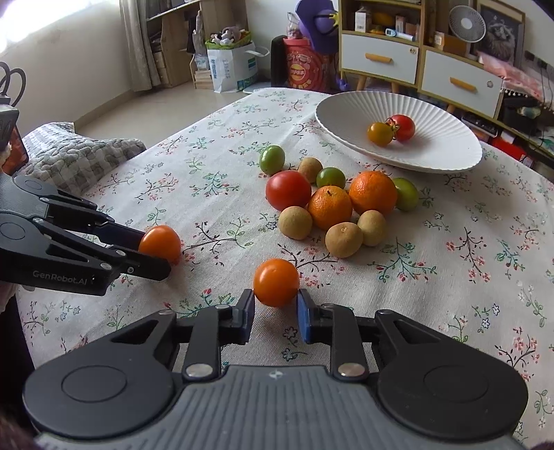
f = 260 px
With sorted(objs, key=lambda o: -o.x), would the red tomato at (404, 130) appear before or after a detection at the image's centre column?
Before.

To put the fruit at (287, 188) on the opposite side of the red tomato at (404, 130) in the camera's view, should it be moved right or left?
Right.

